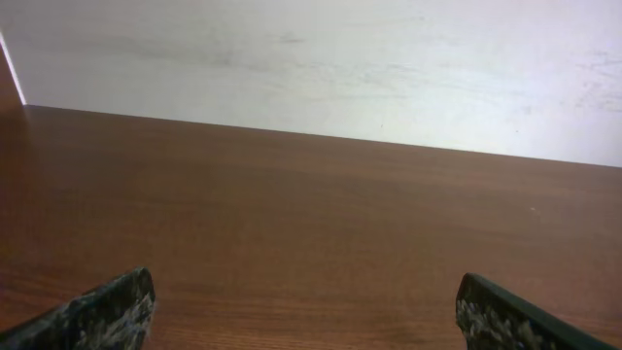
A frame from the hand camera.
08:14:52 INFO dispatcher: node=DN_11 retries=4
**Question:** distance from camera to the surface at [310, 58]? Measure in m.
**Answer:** 0.560

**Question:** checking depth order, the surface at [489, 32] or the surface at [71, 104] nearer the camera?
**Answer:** surface at [489, 32]

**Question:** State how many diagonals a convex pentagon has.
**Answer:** A convex pentagon has five diagonals.

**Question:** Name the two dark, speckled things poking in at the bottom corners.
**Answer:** The gripper's fingers

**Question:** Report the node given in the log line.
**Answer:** DN_11

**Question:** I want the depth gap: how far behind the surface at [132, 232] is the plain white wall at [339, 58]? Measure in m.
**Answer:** 0.214

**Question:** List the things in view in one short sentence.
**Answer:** There is a bare brown surface, a white wall-like area behind it and two gripper fingers.

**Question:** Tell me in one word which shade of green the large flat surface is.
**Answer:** It isn't green; it's brown.

